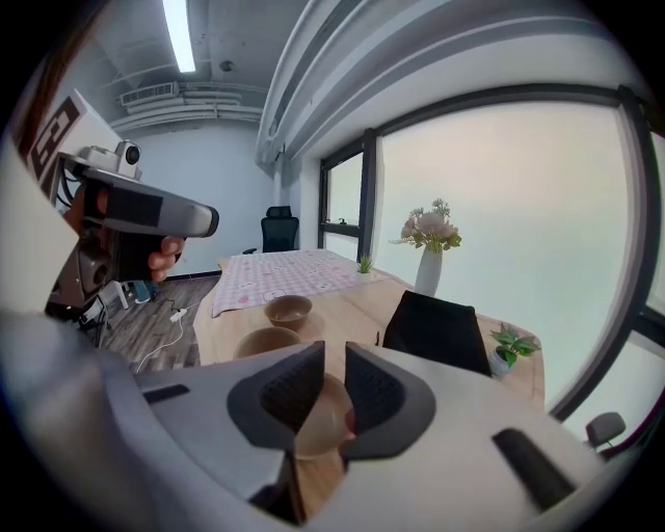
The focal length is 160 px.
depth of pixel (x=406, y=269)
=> The camera is 109.6 cm from pixel (x=406, y=269).
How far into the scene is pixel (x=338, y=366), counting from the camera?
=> 26.0 cm from the camera.
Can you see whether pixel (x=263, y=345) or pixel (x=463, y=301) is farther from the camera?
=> I'd go with pixel (x=463, y=301).
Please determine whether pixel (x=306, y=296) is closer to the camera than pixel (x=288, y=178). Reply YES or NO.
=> YES
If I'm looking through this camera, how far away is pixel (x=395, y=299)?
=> It's about 51.6 cm away.
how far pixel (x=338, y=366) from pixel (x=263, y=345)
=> Around 14.8 cm, point to point.
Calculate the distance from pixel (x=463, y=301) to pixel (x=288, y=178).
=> Close to 274.8 cm.
